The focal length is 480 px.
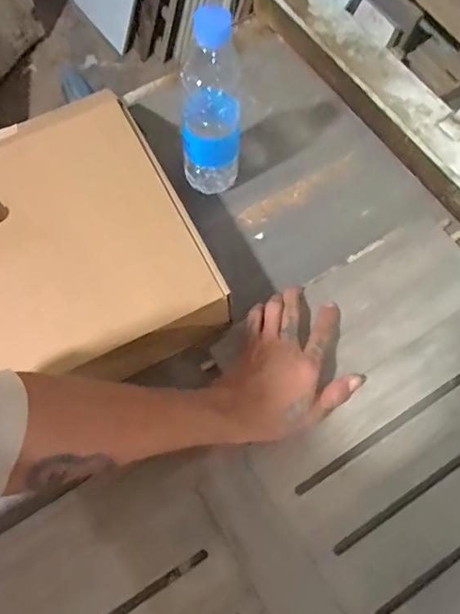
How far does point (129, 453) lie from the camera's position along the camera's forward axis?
36.3cm

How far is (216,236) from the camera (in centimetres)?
55.6

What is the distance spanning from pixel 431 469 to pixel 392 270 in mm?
206

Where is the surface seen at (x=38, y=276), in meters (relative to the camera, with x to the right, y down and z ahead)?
(-0.177, -0.028, 0.447)

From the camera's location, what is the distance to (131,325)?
1.402 ft

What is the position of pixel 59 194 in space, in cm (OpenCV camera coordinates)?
(-16.7, -11.0, 47.4)

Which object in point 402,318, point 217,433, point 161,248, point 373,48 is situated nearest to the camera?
point 217,433

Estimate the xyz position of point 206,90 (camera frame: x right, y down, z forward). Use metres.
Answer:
(-0.022, -0.205, 0.457)

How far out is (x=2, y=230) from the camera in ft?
1.536

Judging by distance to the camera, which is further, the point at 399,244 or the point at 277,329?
the point at 399,244

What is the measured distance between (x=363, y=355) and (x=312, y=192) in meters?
0.214

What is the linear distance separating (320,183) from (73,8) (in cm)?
164.8

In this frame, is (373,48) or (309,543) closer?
(309,543)

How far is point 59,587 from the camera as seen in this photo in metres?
0.424

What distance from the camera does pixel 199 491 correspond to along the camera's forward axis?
445 mm

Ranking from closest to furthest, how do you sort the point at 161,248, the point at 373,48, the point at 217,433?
1. the point at 217,433
2. the point at 161,248
3. the point at 373,48

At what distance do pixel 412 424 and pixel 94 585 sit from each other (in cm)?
32.5

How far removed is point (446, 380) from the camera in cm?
47.9

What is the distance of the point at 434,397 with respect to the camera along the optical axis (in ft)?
1.553

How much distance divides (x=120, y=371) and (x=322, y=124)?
0.397 meters

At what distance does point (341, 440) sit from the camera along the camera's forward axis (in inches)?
18.14

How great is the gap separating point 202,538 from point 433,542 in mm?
205

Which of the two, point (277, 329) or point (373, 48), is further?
point (373, 48)
